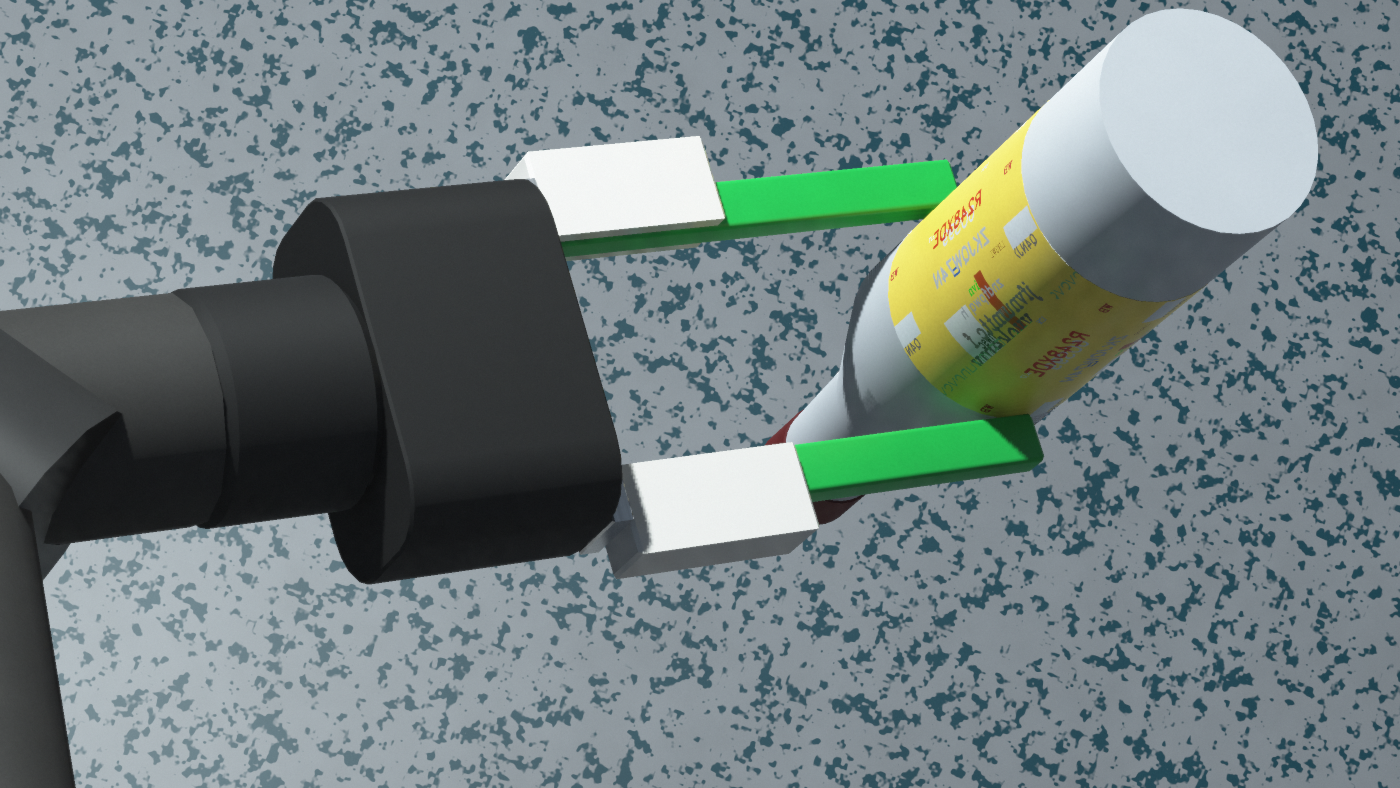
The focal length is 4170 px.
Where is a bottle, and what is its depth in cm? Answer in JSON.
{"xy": [1074, 235], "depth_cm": 100.8}
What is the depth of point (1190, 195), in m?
0.988
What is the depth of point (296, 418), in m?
0.972
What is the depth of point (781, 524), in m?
1.033
